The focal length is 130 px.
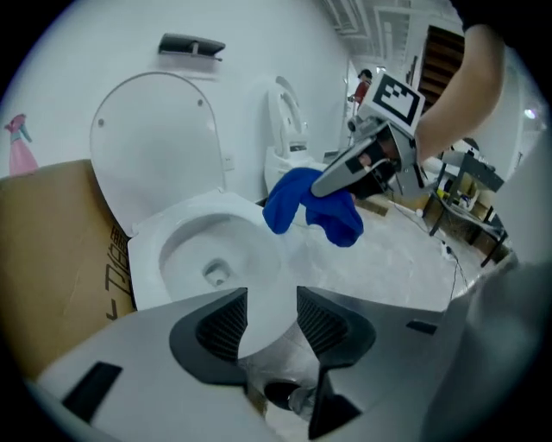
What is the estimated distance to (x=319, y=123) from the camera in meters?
1.40

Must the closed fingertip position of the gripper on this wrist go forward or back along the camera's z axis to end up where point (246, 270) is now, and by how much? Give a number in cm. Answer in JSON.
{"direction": "forward", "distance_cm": 30.2}

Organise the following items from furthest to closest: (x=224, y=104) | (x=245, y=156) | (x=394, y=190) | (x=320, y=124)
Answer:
(x=320, y=124) > (x=245, y=156) > (x=224, y=104) > (x=394, y=190)

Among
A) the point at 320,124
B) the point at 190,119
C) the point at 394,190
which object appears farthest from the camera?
the point at 320,124

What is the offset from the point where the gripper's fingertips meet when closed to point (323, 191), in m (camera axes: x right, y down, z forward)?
(0.057, -0.096, 0.058)

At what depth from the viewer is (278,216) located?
213mm

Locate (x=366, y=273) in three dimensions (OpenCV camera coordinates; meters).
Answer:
(0.529, 0.294, 0.642)

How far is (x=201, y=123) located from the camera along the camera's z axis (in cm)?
31.0

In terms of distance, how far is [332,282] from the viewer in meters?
0.61

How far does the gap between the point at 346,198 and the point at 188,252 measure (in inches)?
18.32

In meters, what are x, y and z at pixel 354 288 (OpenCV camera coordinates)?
(0.414, 0.343, 0.574)

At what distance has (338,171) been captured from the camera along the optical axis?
144mm

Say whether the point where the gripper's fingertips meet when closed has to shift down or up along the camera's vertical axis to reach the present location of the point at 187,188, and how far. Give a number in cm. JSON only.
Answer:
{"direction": "up", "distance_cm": 16.1}

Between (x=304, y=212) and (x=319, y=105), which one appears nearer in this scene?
(x=304, y=212)

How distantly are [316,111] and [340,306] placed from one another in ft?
6.12

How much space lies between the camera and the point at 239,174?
84.6 centimetres

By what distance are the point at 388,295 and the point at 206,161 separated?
1035 mm

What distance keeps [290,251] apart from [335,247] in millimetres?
660

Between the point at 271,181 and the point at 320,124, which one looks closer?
the point at 271,181

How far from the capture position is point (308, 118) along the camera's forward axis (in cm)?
118.7

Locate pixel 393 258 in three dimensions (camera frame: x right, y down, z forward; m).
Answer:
(0.830, 0.251, 0.711)

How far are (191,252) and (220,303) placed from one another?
418mm

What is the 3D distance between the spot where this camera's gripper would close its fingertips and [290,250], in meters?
0.16

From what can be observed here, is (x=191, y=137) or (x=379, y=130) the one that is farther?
(x=191, y=137)

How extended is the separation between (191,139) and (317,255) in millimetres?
810

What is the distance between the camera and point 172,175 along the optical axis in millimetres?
310

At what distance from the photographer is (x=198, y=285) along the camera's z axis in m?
0.36
